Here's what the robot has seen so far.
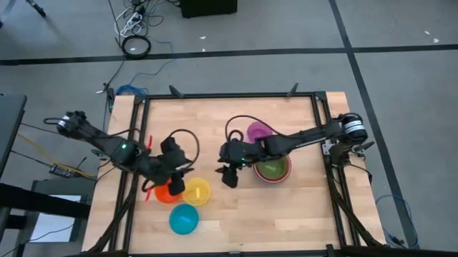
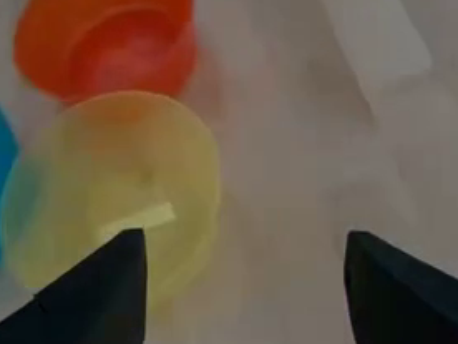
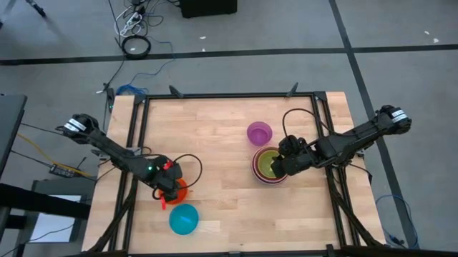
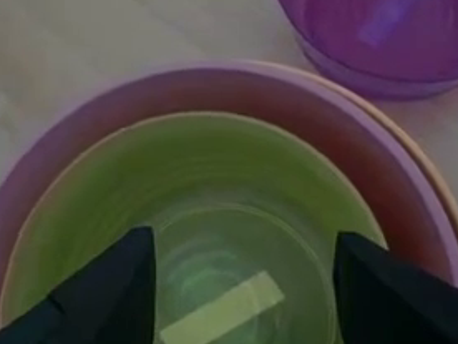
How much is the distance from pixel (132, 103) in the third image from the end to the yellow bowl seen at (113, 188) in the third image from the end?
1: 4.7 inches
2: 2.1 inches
2: 2.1 inches
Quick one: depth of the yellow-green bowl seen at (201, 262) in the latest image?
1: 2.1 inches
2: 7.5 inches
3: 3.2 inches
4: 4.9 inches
2: 7.5 inches
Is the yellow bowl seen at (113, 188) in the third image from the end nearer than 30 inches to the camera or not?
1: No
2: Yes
2: Yes
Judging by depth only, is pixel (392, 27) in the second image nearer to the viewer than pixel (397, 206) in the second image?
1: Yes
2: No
2: No
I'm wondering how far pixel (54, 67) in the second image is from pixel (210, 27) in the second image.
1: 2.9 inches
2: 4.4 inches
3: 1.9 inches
2: 4.4 inches
